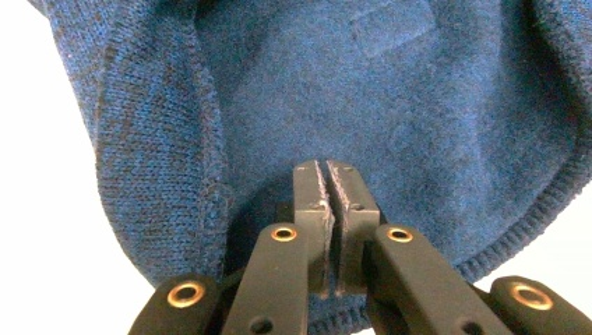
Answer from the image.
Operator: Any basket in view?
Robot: No.
